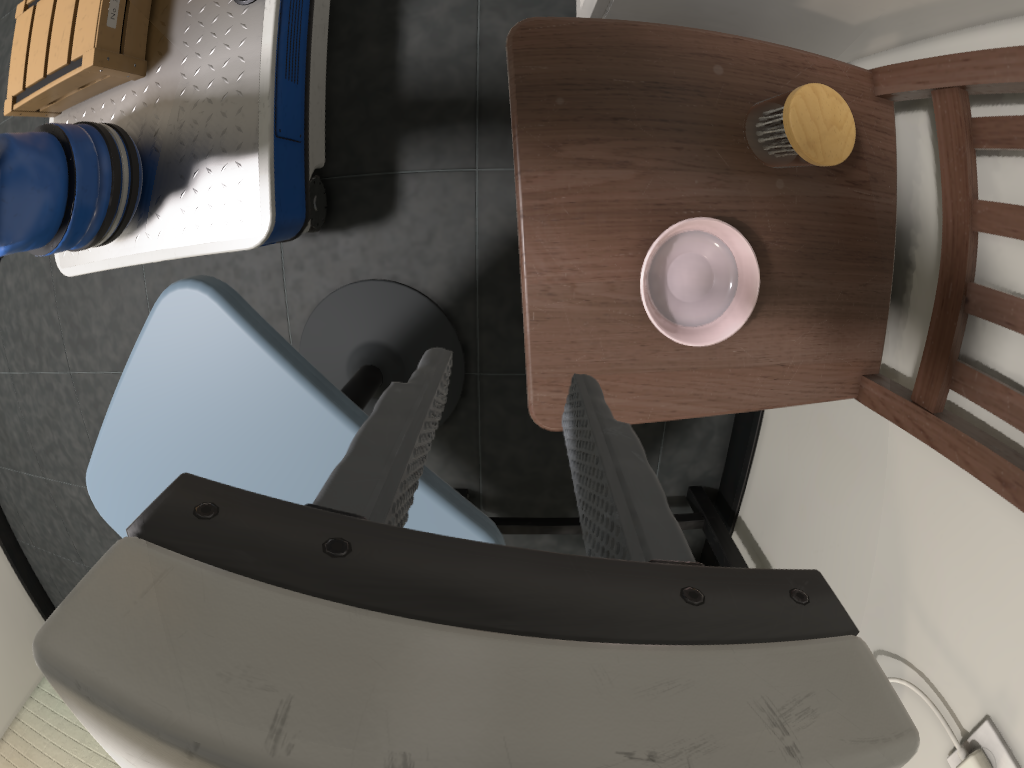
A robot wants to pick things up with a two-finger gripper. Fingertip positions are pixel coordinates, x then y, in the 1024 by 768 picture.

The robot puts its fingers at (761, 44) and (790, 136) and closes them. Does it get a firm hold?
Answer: No

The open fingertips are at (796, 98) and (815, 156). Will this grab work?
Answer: No

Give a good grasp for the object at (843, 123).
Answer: [[790, 80], [818, 175]]

